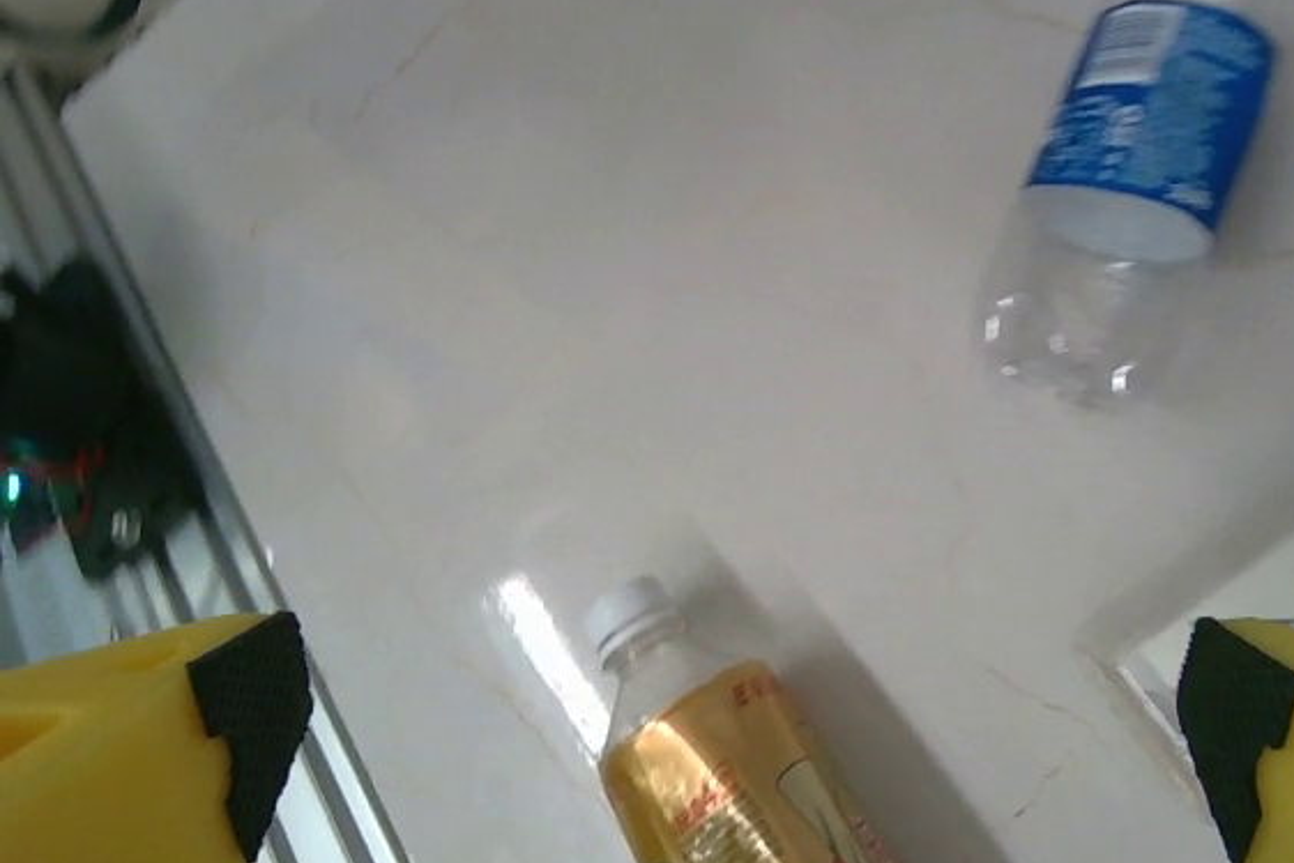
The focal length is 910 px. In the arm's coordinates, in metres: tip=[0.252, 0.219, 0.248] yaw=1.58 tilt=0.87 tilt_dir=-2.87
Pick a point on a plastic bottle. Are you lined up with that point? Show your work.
Plastic bottle: at (724, 788)
Where the gripper would land if it went straight down: (940, 678)
Gap right in the picture ≈ -0.056 m
Gap up in the picture ≈ -0.030 m
Picture right, in the arm's axes = (cos(yaw), sin(yaw)) = (cos(1.58), sin(1.58)) = (-0.009, 1.000)
Picture up, in the arm's axes = (-sin(yaw), cos(yaw)) = (-1.000, -0.009)
Move = gap right × picture right + gap up × picture up = -0.056 × (-0.009, 1.000) + (-0.030) × (-1.000, -0.009) = (0.031, -0.056) m
New position = tip + move = (0.252, 0.219) + (0.031, -0.056) = (0.283, 0.163) m
Length of the move = √(0.031² + (-0.056)²) = 0.064 m
Lined up (within 0.02 m)? 0.064 ≥ 0.02, so no
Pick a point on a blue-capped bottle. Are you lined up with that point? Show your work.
Blue-capped bottle: at (1129, 189)
Where the gripper would land if it went straight down: (940, 678)
Gap right in the picture ≈ 0.073 m
Gap up in the picture ≈ 0.145 m
Picture right, in the arm's axes = (cos(yaw), sin(yaw)) = (cos(1.58), sin(1.58)) = (-0.009, 1.000)
Picture up, in the arm's axes = (-sin(yaw), cos(yaw)) = (-1.000, -0.009)
Move = gap right × picture right + gap up × picture up = 0.073 × (-0.009, 1.000) + 0.145 × (-1.000, -0.009) = (-0.146, 0.072) m
New position = tip + move = (0.252, 0.219) + (-0.146, 0.072) = (0.106, 0.291) m
Length of the move = √((-0.146)² + 0.072²) = 0.163 m
Lined up (within 0.02 m)? 0.163 ≥ 0.02, so no
